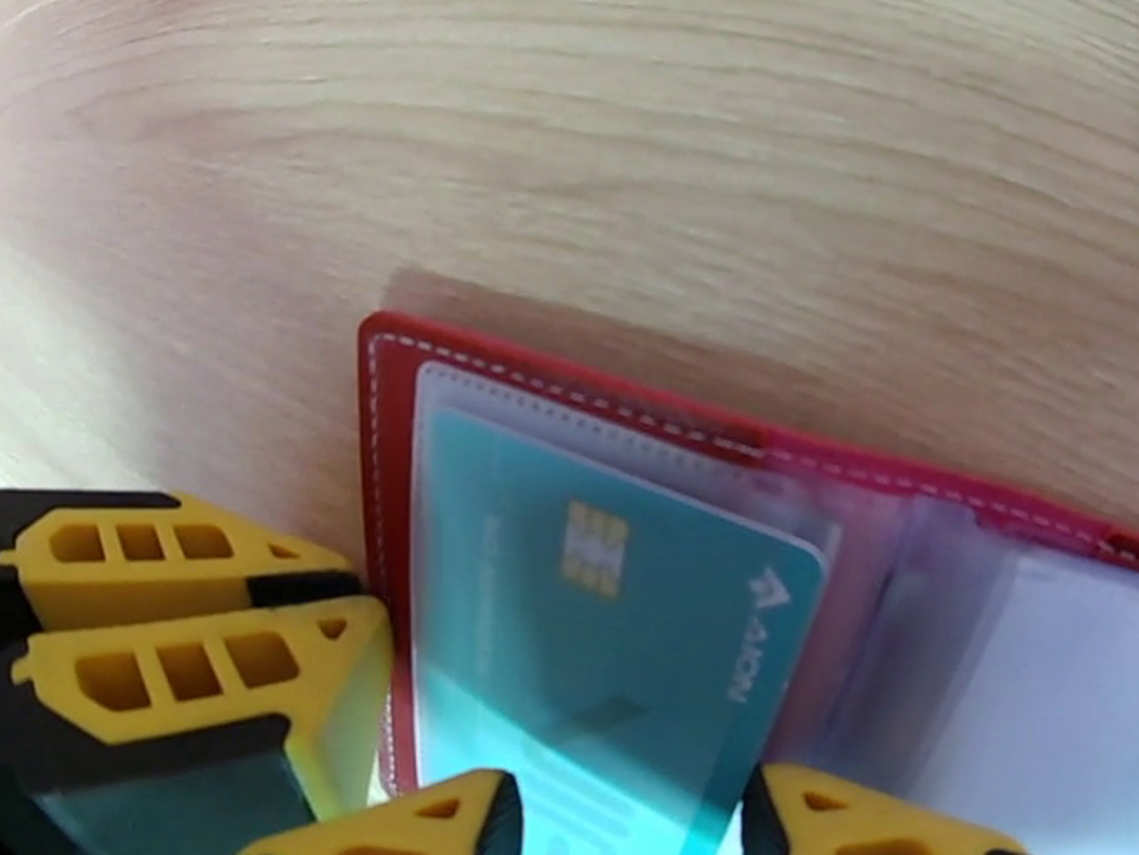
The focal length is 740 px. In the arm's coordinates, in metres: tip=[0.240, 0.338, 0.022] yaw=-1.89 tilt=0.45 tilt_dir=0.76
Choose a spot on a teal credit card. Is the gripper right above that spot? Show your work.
Teal credit card: at (609, 625)
Where the gripper would land: (652, 776)
Gap right in the picture ≈ -0.006 m
Gap up in the picture ≈ 0.024 m
Picture right, in the arm's axes = (cos(yaw), sin(yaw)) = (cos(-1.89), sin(-1.89)) = (-0.314, -0.949)
Picture up, in the arm's axes = (-sin(yaw), cos(yaw)) = (0.949, -0.314)
Move = gap right × picture right + gap up × picture up = -0.006 × (-0.314, -0.949) + 0.024 × (0.949, -0.314) = (0.025, -0.002) m
Target = tip + move = (0.240, 0.338) + (0.025, -0.002) = (0.265, 0.336) m
Length of the move = √(0.025² + (-0.002)²) = 0.025 m
Lined up (within 0.02 m)? 0.025 ≥ 0.02, so no
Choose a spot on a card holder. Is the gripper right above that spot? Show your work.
Card holder: at (937, 569)
Where the gripper would land: (652, 776)
Gap right in the picture ≈ 0.033 m
Gap up in the picture ≈ 0.035 m
Picture right, in the arm's axes = (cos(yaw), sin(yaw)) = (cos(-1.89), sin(-1.89)) = (-0.314, -0.949)
Picture up, in the arm's axes = (-sin(yaw), cos(yaw)) = (0.949, -0.314)
Move = gap right × picture right + gap up × picture up = 0.033 × (-0.314, -0.949) + 0.035 × (0.949, -0.314) = (0.023, -0.042) m
Target = tip + move = (0.240, 0.338) + (0.023, -0.042) = (0.263, 0.296) m
Length of the move = √(0.023² + (-0.042)²) = 0.048 m
Lined up (within 0.02 m)? 0.048 ≥ 0.02, so no
